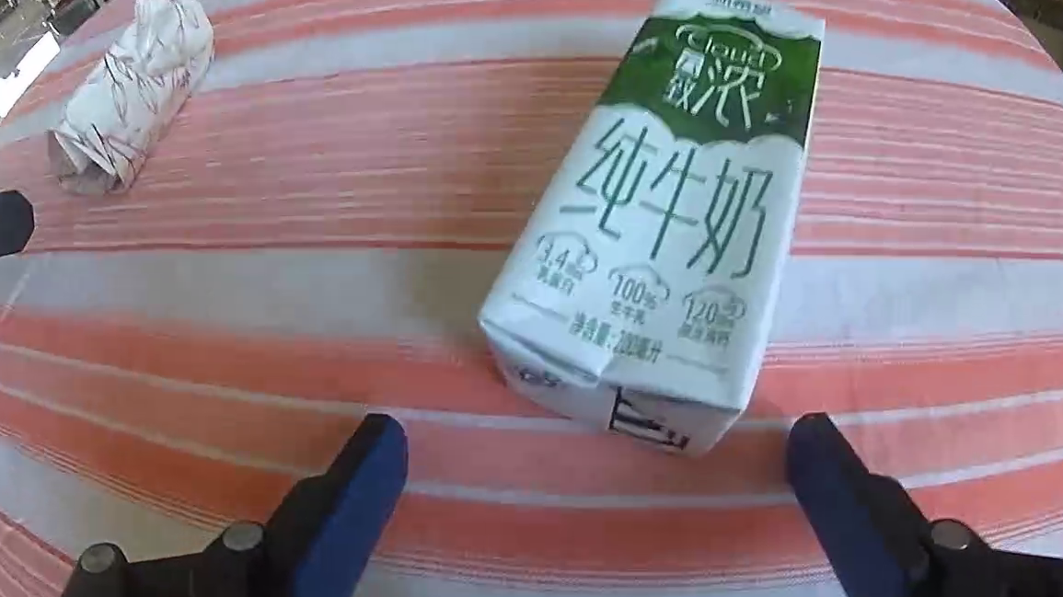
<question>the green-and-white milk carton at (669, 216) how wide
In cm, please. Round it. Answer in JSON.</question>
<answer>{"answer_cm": 5}</answer>
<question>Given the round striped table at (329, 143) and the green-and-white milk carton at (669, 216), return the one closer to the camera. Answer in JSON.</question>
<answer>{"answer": "green-and-white milk carton"}</answer>
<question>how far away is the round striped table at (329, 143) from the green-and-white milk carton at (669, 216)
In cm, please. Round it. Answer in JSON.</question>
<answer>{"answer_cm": 13}</answer>
